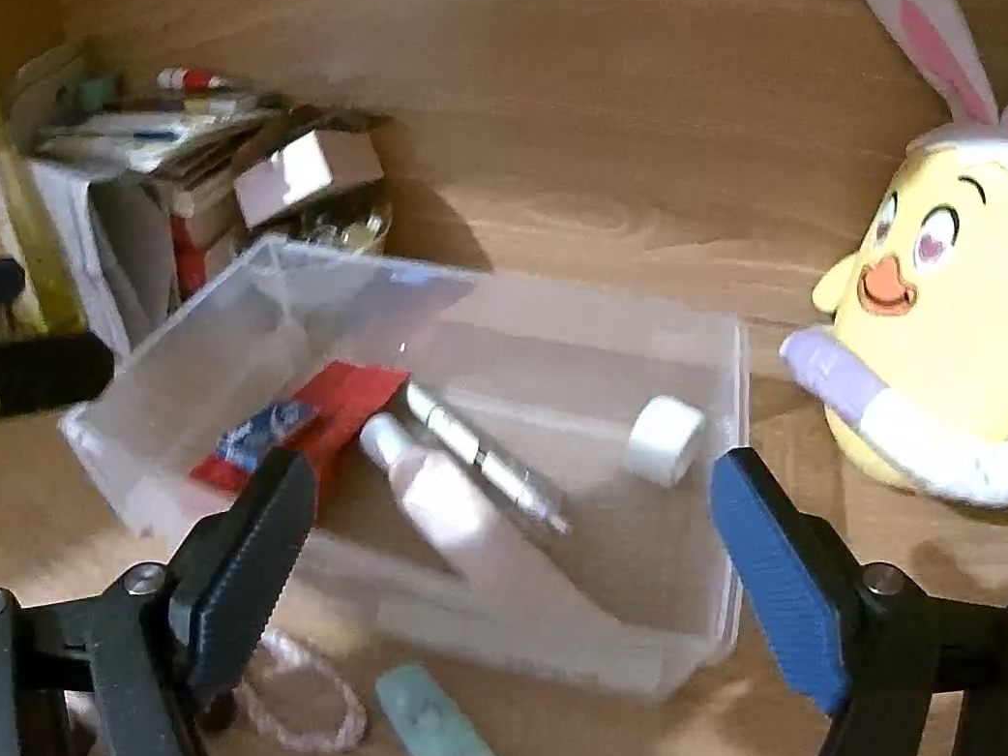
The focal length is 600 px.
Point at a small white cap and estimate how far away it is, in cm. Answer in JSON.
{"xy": [664, 439], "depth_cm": 25.2}
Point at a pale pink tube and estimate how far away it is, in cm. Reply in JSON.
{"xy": [467, 521], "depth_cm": 23.9}
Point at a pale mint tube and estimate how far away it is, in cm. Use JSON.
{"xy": [447, 749], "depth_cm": 15.9}
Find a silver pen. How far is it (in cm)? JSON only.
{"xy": [486, 458], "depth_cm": 27.3}
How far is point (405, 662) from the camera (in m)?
0.200
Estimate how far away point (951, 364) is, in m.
0.192
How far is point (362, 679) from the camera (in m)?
0.193
